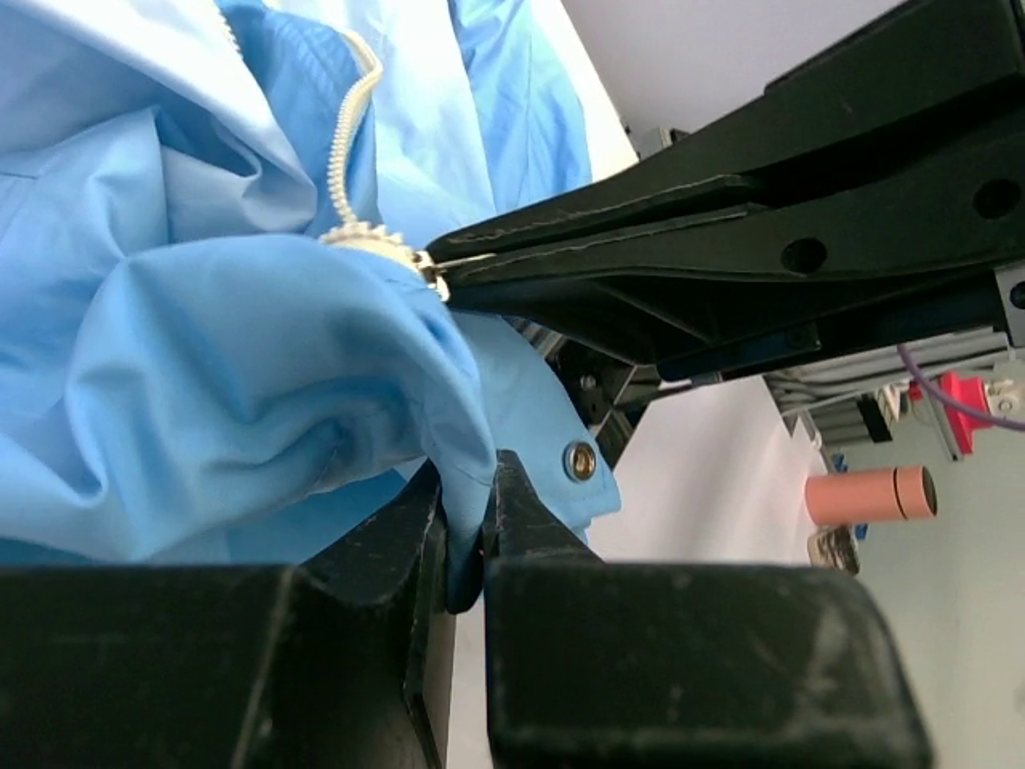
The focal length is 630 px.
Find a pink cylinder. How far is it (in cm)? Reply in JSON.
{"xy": [865, 499], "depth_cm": 75.9}
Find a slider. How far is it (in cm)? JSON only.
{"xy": [439, 268], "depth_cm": 14.5}
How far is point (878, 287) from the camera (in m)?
0.14
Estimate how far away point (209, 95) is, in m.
0.19
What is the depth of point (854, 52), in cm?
12.8
